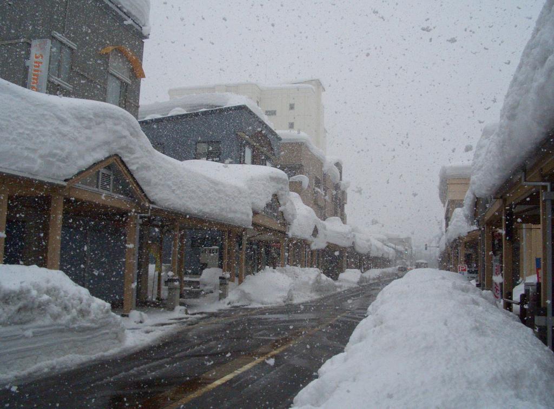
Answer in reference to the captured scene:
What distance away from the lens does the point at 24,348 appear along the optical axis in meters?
6.65

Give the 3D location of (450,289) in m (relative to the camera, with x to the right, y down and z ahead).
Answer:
(3.21, 1.57, 8.12)

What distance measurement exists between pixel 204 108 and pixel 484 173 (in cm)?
2409

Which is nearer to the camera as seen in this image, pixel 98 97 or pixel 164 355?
pixel 164 355

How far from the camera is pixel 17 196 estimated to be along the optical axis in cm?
1055

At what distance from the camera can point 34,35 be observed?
13992mm

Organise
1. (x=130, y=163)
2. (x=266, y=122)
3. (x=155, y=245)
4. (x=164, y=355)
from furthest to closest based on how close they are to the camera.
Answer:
(x=266, y=122) → (x=155, y=245) → (x=130, y=163) → (x=164, y=355)

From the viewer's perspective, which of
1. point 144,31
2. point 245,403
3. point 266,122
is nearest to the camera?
point 245,403

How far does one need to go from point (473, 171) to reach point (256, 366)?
8.48 meters

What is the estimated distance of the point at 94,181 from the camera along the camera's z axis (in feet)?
38.5

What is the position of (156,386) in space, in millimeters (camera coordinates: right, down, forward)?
(-1622, 2446, 5902)

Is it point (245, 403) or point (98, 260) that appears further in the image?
point (98, 260)

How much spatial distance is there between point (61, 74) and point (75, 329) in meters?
10.1

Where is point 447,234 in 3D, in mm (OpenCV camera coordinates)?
(13947, 2439, 36062)

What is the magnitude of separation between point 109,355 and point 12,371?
1.76 m

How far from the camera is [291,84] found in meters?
67.0

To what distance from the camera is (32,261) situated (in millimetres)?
12000

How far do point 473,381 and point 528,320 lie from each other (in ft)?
20.0

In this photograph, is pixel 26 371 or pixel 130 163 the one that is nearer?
pixel 26 371

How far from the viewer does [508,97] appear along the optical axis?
22.0 feet

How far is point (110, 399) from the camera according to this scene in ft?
17.6

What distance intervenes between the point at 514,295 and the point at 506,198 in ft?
17.5

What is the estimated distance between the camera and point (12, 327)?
21.4 feet
